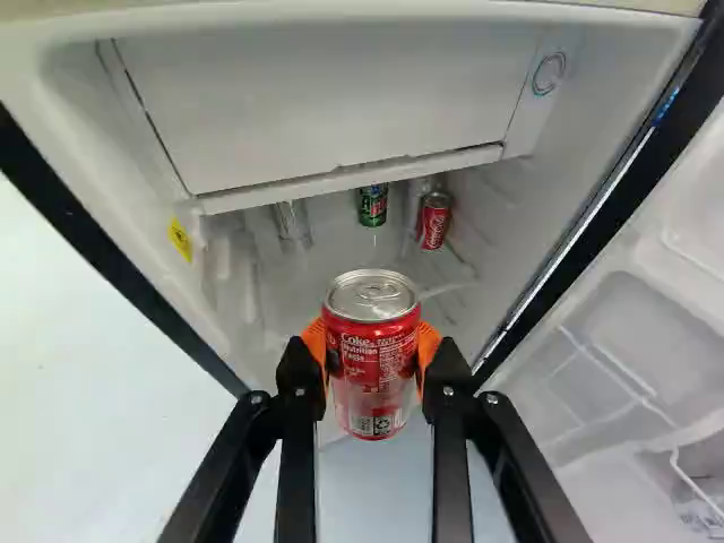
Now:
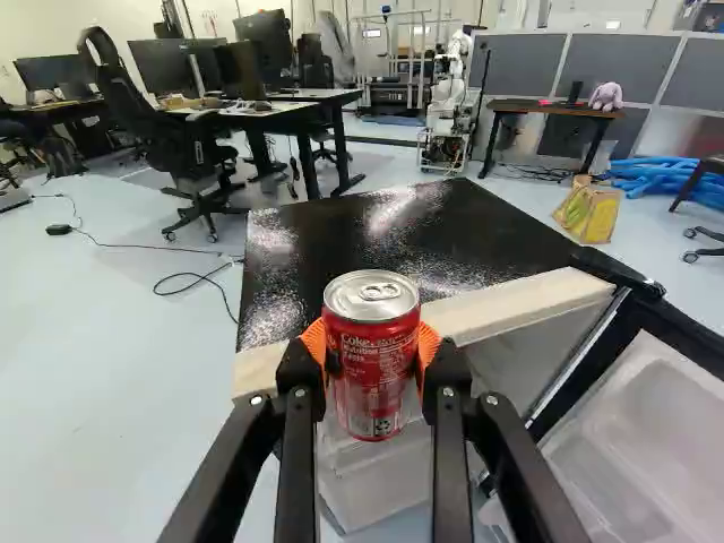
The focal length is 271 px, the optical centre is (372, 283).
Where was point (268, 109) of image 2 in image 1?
out of view
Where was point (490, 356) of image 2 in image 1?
[481, 227]
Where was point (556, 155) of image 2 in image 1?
hidden
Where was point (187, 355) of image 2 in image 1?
hidden
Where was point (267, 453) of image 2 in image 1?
on the gripper
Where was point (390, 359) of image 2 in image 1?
moved
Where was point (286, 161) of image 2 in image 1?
hidden
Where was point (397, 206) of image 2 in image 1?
out of view
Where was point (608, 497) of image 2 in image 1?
[654, 359]
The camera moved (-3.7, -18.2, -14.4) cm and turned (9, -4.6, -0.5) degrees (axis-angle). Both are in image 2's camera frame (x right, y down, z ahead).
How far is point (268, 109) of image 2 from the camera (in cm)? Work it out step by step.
In image 1: out of view, so can't triangulate
Estimated depth ≈ 149.3 cm
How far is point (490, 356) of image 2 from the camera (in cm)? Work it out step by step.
In image 1: (481, 227)
Lens distortion: small
With the camera's turn undone = (481, 227) rotated by (-9, 4.6, 0.5) degrees = (505, 270)
Parallax in y = 270 - 356 = -86 px
Pixels from centre = 270 - 283 = -13 px
Depth = (focal length · move down - pixels from centre · move ahead) / parallax = (271 · (-18.2) - (-13) · (-14.4)) / (-86) = (-4932.2 - 187.2) / (-86) = -5119.4 / (-86) = 59.5 cm
